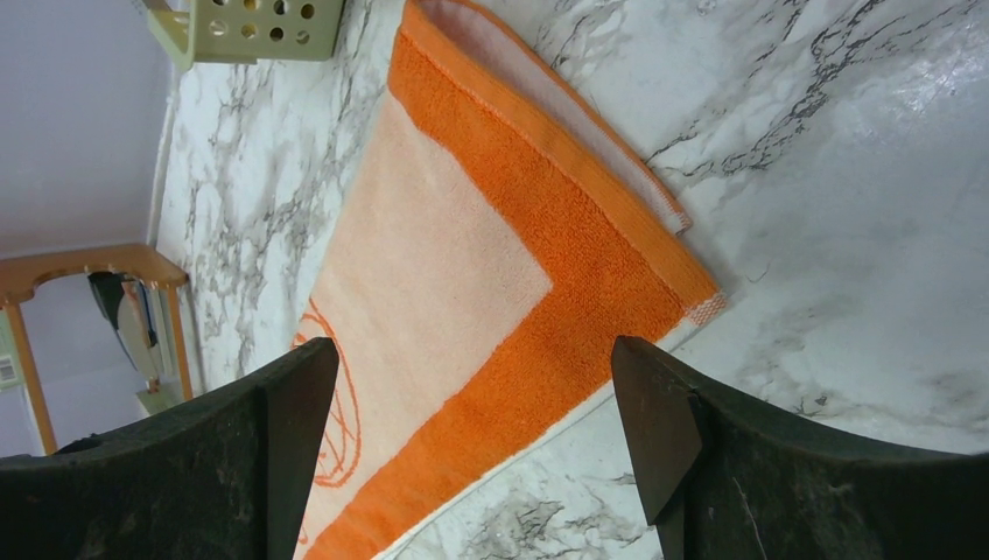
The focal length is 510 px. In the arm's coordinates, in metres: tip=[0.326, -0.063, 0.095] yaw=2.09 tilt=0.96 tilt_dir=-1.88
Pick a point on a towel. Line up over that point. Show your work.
Towel: pixel (506, 253)
Spot straight below the gripper: (615, 295)
Error right in the image ≈ -0.056 m
Error up in the image ≈ 0.011 m
Image right, in the arm's axes = (cos(yaw), sin(yaw)) = (cos(2.09), sin(2.09)) = (-0.496, 0.868)
Image up, in the arm's axes = (-sin(yaw), cos(yaw)) = (-0.868, -0.496)
Move = error right × image right + error up × image up = -0.056 × (-0.496, 0.868) + 0.011 × (-0.868, -0.496) = (0.018, -0.054) m
Target = tip + move = (0.326, -0.063) + (0.018, -0.054) = (0.344, -0.117) m
Distance to move = √(0.018² + (-0.054)²) = 0.057 m
Lined up before the move (within 0.02 m)? 0.057 ≥ 0.02, so no
